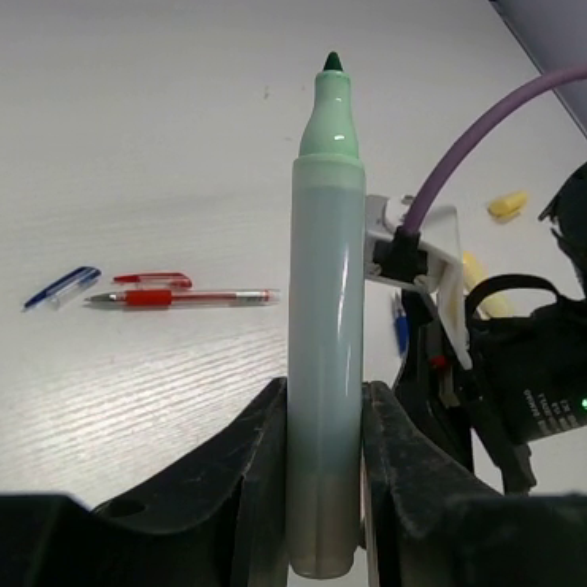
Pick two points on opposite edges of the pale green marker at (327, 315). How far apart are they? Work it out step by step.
True size ≈ 1.4 cm
Endpoints: (289, 315), (362, 316)
Apparent size = √((362 - 289)² + (316 - 315)²) = 73 px
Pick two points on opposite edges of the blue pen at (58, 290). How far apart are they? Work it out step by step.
True size ≈ 5.0 cm
Endpoints: (26, 310), (97, 268)
Apparent size = √((97 - 26)² + (310 - 268)²) = 82 px
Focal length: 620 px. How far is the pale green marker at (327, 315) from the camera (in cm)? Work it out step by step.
Distance = focal length · true size / apparent size = 620 · 1.4 / 73 = 11.9 cm
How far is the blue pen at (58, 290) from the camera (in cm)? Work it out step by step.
Distance = focal length · true size / apparent size = 620 · 5.0 / 82 = 37.8 cm
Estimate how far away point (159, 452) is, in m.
0.371
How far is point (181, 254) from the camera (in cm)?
44.3
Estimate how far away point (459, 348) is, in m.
0.271
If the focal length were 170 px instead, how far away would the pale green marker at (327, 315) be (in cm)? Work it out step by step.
Distance = focal length · true size / apparent size = 170 · 1.4 / 73 = 3.3 cm
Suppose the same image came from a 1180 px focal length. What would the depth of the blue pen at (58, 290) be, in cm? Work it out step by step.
Distance = focal length · true size / apparent size = 1180 · 5.0 / 82 = 72.0 cm
